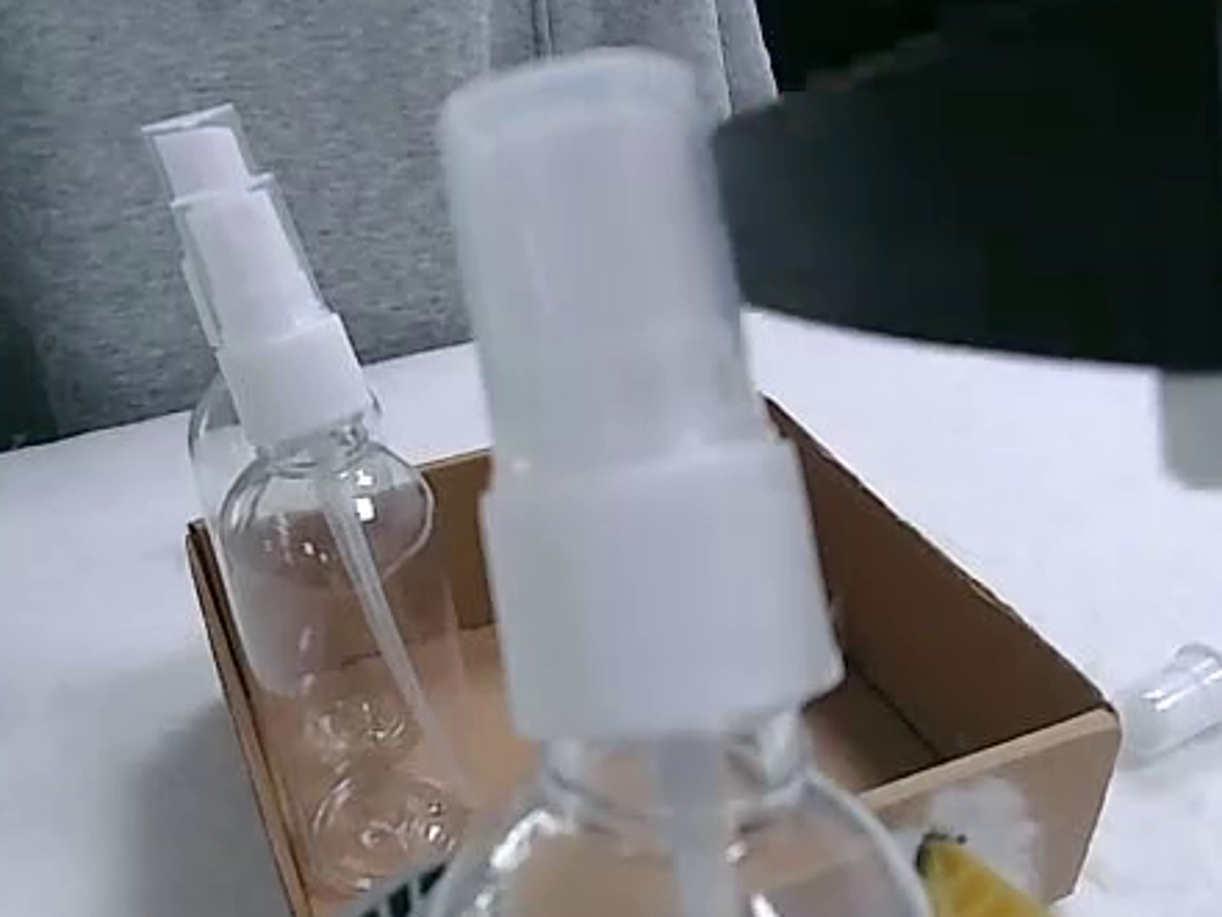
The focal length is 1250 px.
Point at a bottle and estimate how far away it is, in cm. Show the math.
Position in the image: (342, 608)
Edge pixels: (224, 555), (433, 512)
Apparent span = √((433 - 224)² + (555 - 512)²) = 213 px
Physical span ≈ 4.0 cm
Distance = focal length · physical span / apparent span = 1250 · 4.0 / 213 = 23.5 cm
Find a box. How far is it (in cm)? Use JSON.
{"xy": [965, 727], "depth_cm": 27.2}
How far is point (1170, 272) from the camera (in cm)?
6.9
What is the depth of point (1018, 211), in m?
0.074
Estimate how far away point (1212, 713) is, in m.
0.308
